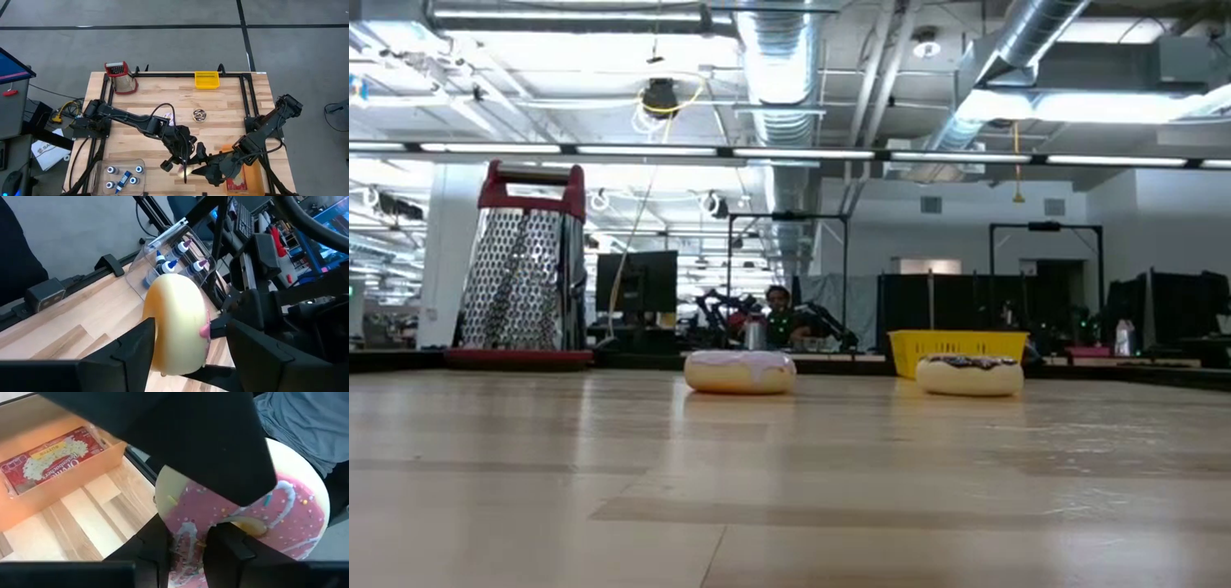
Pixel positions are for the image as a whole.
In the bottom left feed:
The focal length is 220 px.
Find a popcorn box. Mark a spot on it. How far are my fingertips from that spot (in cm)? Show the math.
Where the fingertips would meet: at (185, 516), depth ≈ 11.0 cm
Popcorn box: at (49, 462), depth ≈ 38.5 cm
Forward = object depth − fingertip depth = 38.5 − 11.0 = 27.5 cm
Right of the fingertips ≈ -21.5 cm
Down from the fingertips ≈ -4.7 cm
Total distance = √(forward² + right² + down²) = √(27.5² + (-21.5)² + (-4.7)²) = 35.2 cm
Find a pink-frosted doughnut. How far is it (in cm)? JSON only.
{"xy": [286, 517], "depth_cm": 7.8}
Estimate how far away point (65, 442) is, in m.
0.416
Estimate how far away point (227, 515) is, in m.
0.076
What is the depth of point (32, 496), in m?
0.310
